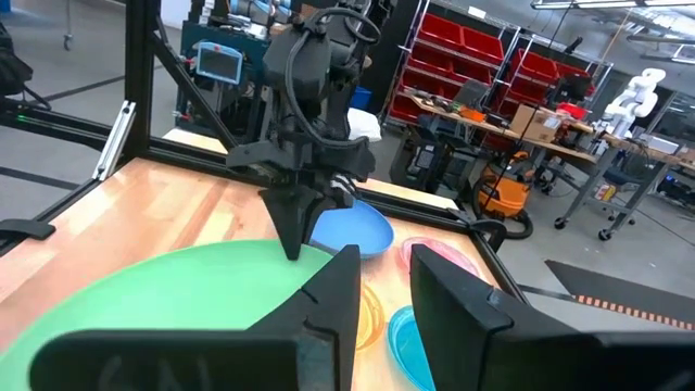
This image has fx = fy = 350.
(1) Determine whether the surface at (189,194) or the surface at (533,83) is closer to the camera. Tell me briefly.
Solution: Pretty sure it's the surface at (189,194).
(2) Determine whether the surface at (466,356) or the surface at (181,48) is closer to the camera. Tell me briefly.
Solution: Pretty sure it's the surface at (466,356).
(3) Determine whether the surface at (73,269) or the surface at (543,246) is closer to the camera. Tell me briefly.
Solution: Pretty sure it's the surface at (73,269).
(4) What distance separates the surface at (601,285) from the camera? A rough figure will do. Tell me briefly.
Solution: Roughly 2.7 m.
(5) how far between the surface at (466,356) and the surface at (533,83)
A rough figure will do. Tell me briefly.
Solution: 5.2 m
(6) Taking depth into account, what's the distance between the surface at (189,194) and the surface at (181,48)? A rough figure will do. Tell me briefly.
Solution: Best guess: 2.3 m.
